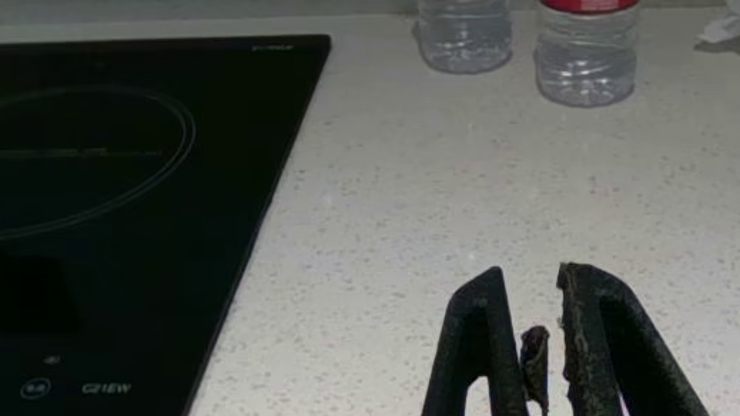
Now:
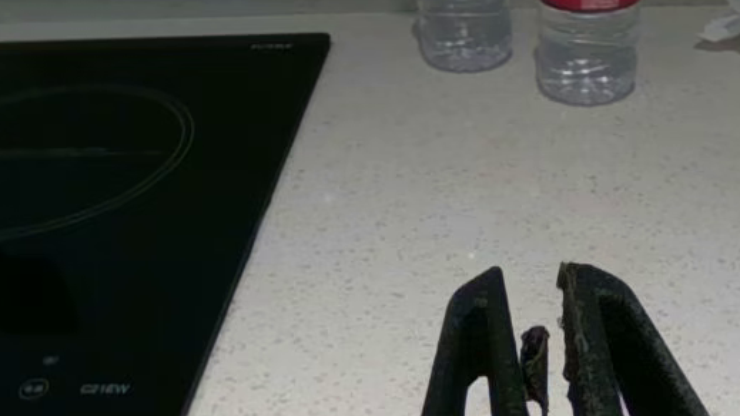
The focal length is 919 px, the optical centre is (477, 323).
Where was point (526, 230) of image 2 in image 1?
[526, 230]
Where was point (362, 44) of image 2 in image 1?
[363, 46]
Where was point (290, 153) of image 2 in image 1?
[290, 154]
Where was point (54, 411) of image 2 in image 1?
[56, 410]
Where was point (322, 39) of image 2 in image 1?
[323, 40]
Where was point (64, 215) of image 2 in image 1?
[66, 216]
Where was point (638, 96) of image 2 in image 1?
[637, 97]
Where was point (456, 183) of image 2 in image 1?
[457, 183]
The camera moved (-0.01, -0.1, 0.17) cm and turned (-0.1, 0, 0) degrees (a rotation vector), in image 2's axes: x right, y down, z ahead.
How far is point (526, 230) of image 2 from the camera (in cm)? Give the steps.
Match in image 1: (526, 230)
Lens distortion: small
Corrected for the turn = (526, 230) rotated by (0.1, 0, 0) degrees = (526, 228)
Shift in y = 228 - 230 = -2 px, too small to triangulate
Estimated depth: about 47.0 cm
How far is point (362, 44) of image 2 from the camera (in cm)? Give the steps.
Match in image 1: (363, 46)
Lens distortion: small
Corrected for the turn = (363, 46) rotated by (0.1, 0, 0) degrees = (363, 44)
Shift in x = 363 - 362 = 1 px, too small to triangulate
Estimated depth: about 66.5 cm
